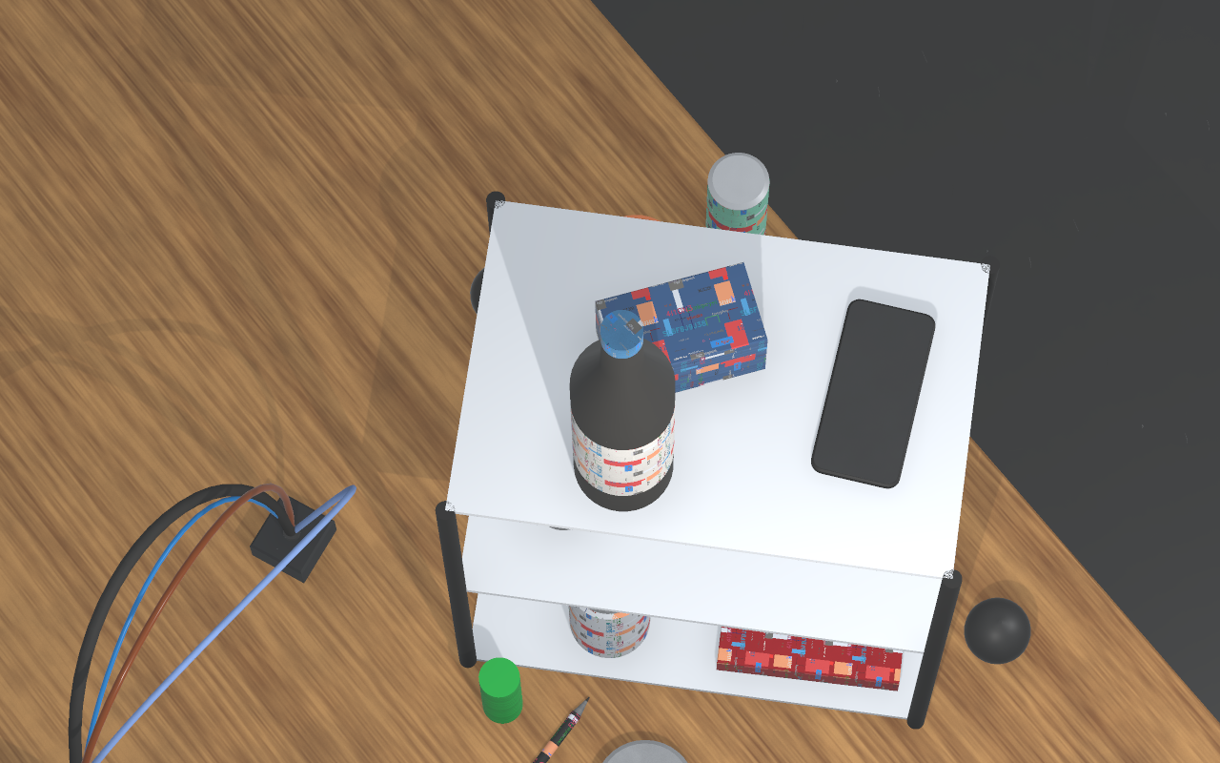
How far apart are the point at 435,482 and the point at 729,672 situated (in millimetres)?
308

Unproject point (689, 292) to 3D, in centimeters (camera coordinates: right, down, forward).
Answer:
(6.0, -6.7, 306.1)

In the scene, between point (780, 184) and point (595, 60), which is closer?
point (595, 60)

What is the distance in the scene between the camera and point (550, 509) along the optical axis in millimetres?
3077

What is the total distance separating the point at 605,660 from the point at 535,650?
61 millimetres

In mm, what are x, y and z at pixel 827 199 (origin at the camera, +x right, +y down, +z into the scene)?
(244, -204, 4559)

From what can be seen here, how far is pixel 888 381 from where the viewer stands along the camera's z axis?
3100 millimetres

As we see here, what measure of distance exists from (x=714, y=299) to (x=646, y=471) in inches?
5.98

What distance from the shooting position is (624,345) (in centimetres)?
280.0

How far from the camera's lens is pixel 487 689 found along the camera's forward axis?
3.387 meters

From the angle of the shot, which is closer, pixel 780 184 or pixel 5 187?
pixel 5 187

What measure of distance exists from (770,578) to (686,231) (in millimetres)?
313

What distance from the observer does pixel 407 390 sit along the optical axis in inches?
140.44

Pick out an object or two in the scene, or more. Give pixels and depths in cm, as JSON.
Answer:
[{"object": "phone", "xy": [873, 394], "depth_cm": 309.7}, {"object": "can", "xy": [738, 195], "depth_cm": 348.1}]

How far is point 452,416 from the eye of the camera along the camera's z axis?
355.9 centimetres

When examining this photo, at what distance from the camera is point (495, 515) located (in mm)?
3076

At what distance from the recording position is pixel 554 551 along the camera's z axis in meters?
3.290
